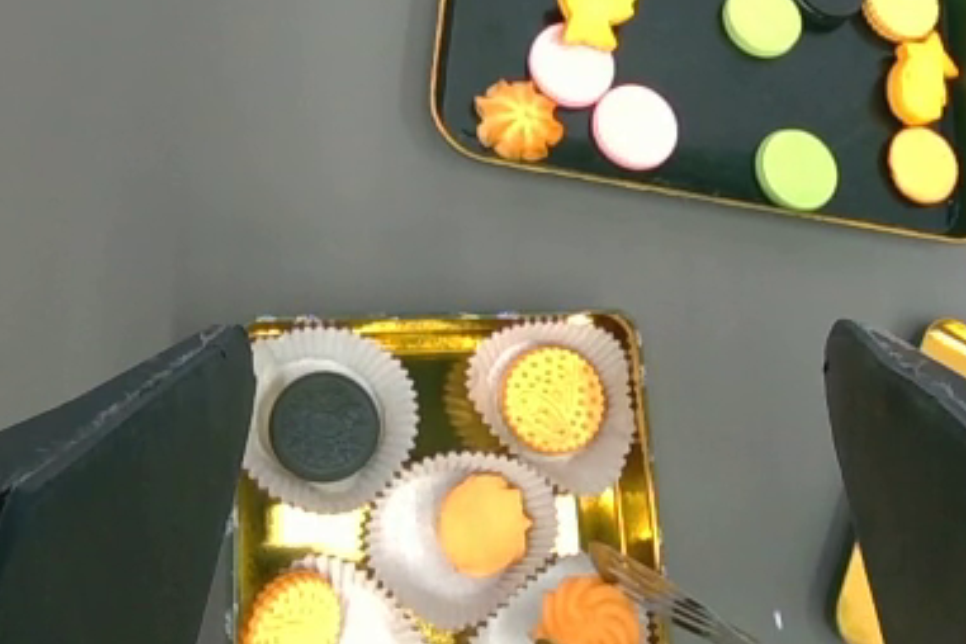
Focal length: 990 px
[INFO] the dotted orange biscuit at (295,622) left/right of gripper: left
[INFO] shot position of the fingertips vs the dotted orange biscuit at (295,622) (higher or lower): higher
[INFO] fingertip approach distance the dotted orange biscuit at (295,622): 4 cm
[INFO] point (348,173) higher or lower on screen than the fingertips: higher
